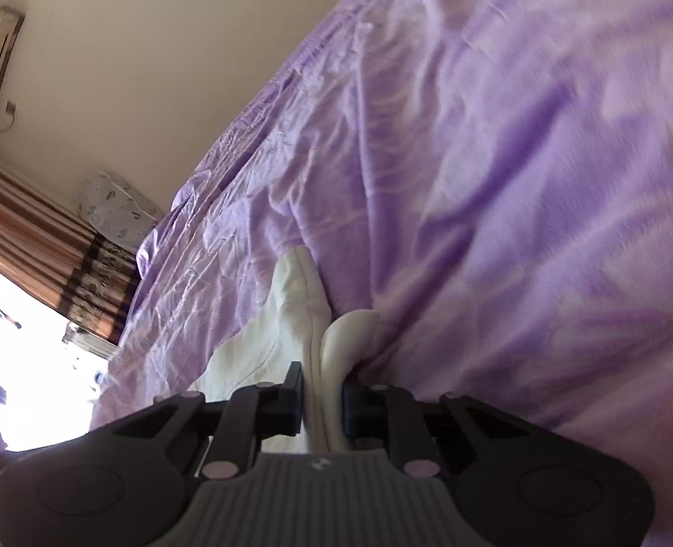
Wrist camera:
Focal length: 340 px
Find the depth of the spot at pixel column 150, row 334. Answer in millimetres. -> 494 mm
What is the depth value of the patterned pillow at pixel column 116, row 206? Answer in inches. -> 67.6 in
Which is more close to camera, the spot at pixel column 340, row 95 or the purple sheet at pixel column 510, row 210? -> The purple sheet at pixel column 510, row 210
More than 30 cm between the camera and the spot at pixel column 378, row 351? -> Nope
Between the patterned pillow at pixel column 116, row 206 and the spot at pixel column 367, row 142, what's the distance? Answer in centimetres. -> 200.6 cm
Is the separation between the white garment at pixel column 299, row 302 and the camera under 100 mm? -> Nope
